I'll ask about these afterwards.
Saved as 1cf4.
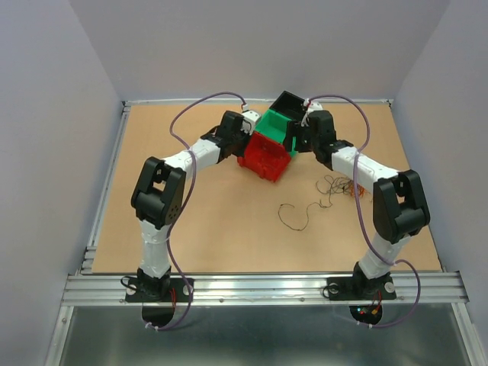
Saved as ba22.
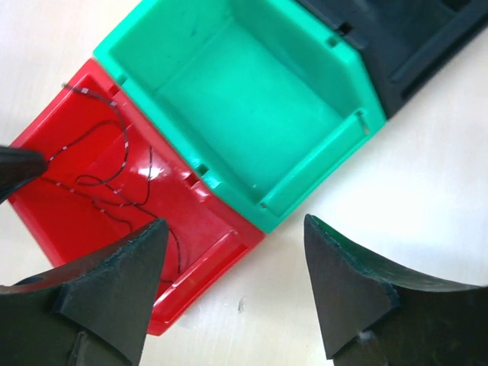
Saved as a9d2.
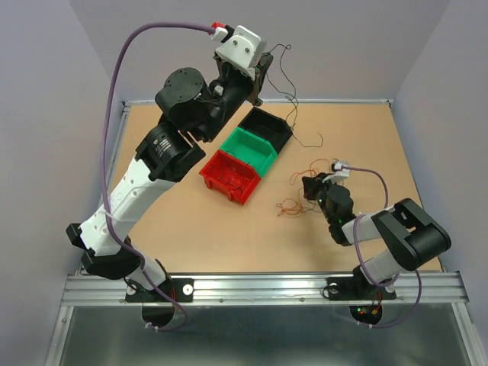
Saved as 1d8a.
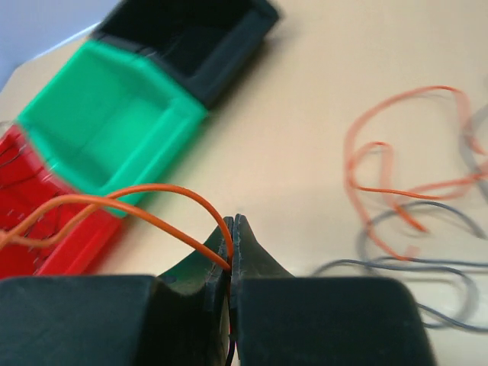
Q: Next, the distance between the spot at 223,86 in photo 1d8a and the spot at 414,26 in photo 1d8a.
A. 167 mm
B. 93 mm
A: A
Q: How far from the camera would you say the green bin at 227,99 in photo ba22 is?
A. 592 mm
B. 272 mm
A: B
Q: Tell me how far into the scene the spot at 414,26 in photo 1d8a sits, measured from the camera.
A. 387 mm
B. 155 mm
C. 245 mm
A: C
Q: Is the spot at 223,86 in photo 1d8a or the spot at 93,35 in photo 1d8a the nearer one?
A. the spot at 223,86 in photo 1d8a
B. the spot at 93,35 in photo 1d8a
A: A
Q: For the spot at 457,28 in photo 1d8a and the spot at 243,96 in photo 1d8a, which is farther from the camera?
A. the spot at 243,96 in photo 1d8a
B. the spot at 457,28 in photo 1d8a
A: A
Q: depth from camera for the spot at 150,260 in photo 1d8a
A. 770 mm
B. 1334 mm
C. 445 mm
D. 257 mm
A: D
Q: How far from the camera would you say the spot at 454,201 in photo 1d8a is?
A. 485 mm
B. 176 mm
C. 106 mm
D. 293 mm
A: B
